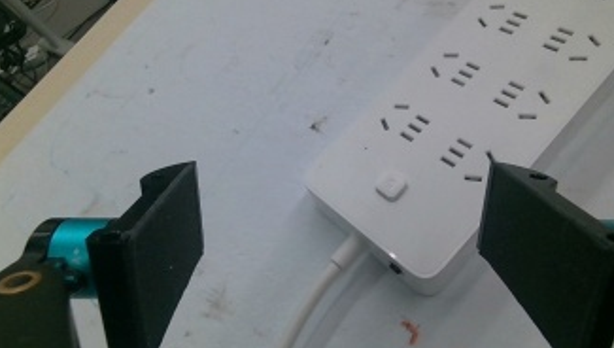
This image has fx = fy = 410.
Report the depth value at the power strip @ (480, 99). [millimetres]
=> 211 millimetres
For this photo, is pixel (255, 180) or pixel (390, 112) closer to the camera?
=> pixel (390, 112)
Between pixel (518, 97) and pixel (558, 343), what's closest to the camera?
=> pixel (558, 343)
